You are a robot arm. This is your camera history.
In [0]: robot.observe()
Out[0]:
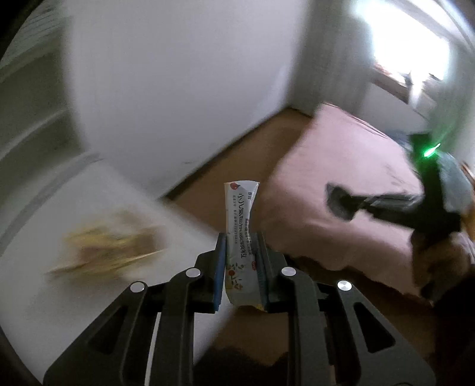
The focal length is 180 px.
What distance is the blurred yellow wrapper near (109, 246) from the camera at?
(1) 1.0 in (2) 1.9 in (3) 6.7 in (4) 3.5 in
(3)

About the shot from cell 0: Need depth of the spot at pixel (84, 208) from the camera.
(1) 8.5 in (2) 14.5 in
(1)

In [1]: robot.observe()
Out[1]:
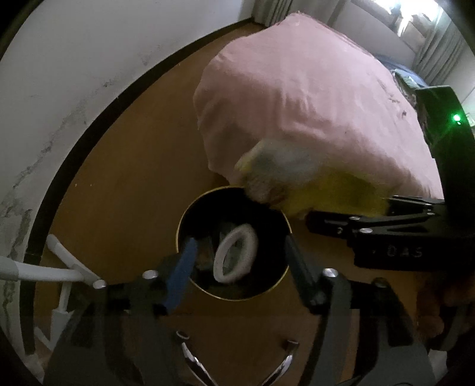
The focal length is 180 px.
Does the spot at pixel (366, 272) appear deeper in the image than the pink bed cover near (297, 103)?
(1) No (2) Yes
(2)

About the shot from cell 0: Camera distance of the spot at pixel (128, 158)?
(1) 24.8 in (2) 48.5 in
(1)

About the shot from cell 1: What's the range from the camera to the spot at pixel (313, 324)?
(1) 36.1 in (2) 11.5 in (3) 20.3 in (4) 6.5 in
(3)

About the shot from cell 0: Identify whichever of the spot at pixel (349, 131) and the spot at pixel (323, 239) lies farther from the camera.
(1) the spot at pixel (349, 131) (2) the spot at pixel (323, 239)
(1)

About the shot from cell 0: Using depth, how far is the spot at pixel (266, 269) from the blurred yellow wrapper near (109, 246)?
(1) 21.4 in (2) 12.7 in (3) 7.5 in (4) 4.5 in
(3)

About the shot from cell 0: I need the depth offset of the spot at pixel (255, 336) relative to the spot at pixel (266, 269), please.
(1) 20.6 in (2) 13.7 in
(1)

